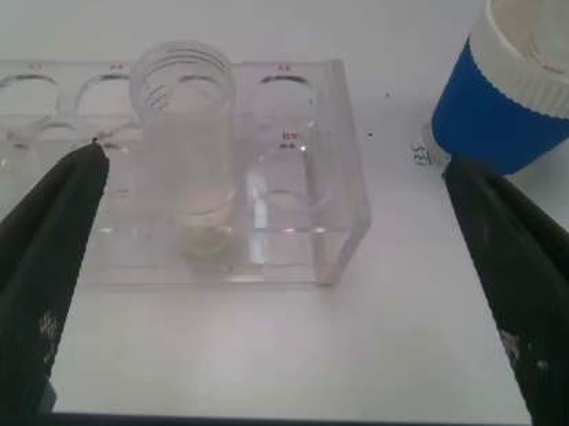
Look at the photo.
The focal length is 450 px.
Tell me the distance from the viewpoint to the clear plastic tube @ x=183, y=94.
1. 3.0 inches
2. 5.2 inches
2

